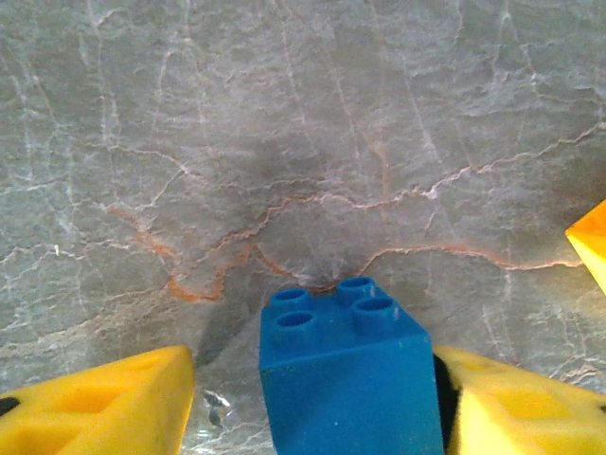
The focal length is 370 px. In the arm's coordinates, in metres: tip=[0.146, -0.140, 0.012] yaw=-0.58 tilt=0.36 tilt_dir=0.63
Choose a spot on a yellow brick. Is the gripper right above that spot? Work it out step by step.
Yellow brick: at (589, 242)
Spot straight below the gripper: (303, 366)
Gap right in the image ≈ 0.073 m
Gap up in the image ≈ 0.030 m
Image right, in the arm's axes = (cos(yaw), sin(yaw)) = (cos(-0.58), sin(-0.58)) = (0.836, -0.548)
Image up, in the arm's axes = (-sin(yaw), cos(yaw)) = (0.548, 0.836)
Move = gap right * image right + gap up * image up = 0.073 * (0.836, -0.548) + 0.030 * (0.548, 0.836) = (0.077, -0.015) m
Goal = tip + move = (0.146, -0.140) + (0.077, -0.015) = (0.223, -0.155) m
Distance to move = sqrt(0.077^2 + (-0.015)^2) = 0.078 m
Lined up (within 0.02 m)? 0.078 >= 0.02, so no
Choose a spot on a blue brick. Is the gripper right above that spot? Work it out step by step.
Blue brick: at (350, 398)
Spot straight below the gripper: (303, 366)
Gap right in the image ≈ 0.005 m
Gap up in the image ≈ 0.005 m, ignoring height (the point only appears below the landing spot because of the viewpoint)
Image right, in the arm's axes = (cos(yaw), sin(yaw)) = (cos(-0.58), sin(-0.58)) = (0.836, -0.548)
Image up, in the arm's axes = (-sin(yaw), cos(yaw)) = (0.548, 0.836)
Move = gap right * image right + gap up * image up = 0.005 * (0.836, -0.548) + 0.005 * (0.548, 0.836) = (0.007, 0.001) m
Goal = tip + move = (0.146, -0.140) + (0.007, 0.001) = (0.153, -0.139) m
Distance to move = sqrt(0.007^2 + 0.001^2) = 0.007 m
Lined up (within 0.02 m)? 0.007 < 0.02, so yes
